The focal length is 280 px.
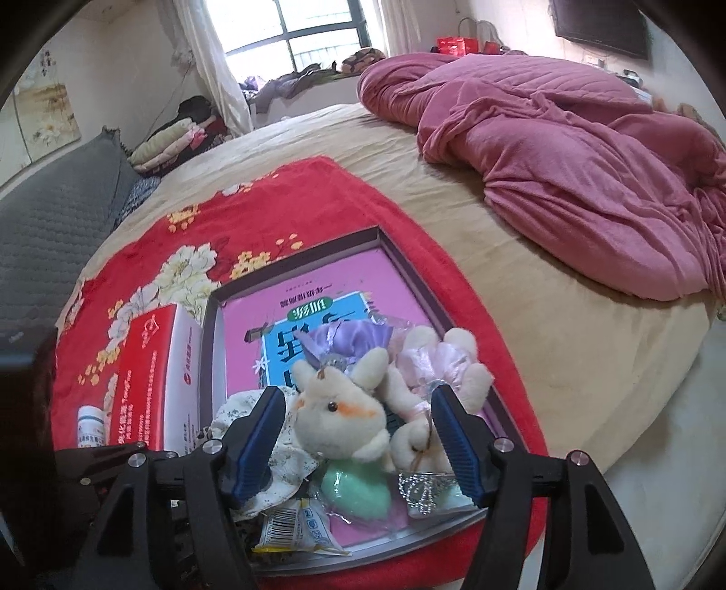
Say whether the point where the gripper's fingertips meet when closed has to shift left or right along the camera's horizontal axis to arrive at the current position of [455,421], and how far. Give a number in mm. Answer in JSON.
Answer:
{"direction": "right", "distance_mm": 32}

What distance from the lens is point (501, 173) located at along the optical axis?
0.30m

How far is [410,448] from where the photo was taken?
0.440ft

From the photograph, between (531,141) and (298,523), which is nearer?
(298,523)

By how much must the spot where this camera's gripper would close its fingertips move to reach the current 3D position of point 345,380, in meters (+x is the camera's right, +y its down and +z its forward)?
(-0.009, -0.002, 0.020)

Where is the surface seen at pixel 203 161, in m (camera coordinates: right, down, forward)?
(-0.828, -0.828, 1.137)

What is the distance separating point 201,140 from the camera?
53.47 inches

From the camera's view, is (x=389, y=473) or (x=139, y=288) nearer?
(x=389, y=473)

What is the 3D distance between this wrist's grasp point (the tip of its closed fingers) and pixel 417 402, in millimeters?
43

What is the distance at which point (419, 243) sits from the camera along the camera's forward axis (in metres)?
0.32

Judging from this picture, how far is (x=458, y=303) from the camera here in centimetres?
24.5

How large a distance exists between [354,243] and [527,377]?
0.775 ft

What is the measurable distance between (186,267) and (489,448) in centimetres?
50.7

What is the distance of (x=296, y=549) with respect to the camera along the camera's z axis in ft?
0.43

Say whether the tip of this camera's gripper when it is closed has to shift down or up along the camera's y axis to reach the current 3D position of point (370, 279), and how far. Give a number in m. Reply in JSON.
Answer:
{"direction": "up", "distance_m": 0.078}

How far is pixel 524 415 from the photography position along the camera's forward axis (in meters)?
0.18

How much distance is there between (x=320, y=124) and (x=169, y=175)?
1.00m

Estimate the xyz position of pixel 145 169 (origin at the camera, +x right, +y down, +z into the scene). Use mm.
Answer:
(-1438, -994, 1246)

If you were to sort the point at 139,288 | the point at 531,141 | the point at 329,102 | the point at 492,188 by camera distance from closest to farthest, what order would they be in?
the point at 531,141 < the point at 492,188 < the point at 139,288 < the point at 329,102

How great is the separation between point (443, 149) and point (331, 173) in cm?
23.0

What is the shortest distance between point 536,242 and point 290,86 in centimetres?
279.9

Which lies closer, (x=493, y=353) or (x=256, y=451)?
(x=256, y=451)

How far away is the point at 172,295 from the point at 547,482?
19.46 inches

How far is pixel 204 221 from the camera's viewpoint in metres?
0.52

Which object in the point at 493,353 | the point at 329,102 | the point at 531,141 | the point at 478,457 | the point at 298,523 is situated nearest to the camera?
the point at 478,457

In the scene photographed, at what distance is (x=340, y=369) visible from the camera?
0.16 meters

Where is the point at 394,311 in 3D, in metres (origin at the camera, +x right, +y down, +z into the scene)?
(0.033, -0.006, 0.268)
